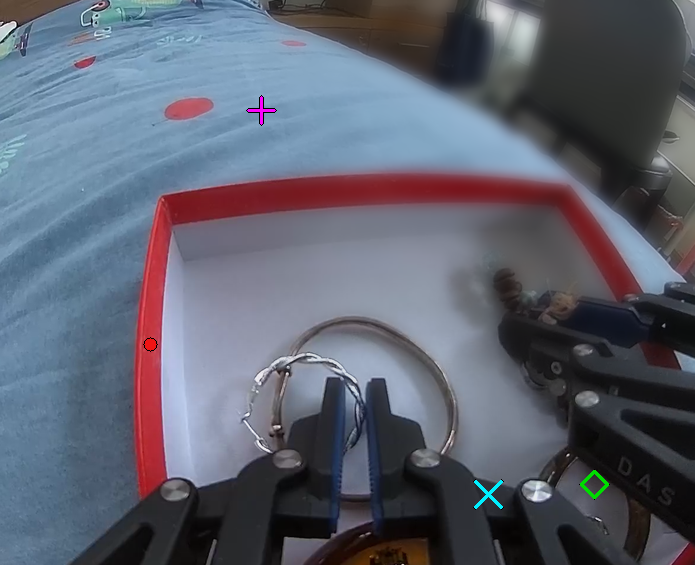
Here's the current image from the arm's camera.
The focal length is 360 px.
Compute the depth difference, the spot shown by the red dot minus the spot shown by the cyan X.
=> ~1.2 inches
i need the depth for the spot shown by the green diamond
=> ~4.1 inches
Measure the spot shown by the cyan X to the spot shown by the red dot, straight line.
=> ~3.8 inches
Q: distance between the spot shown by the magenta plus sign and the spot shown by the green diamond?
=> ~12.4 inches
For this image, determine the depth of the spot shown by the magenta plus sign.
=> ~10.2 inches
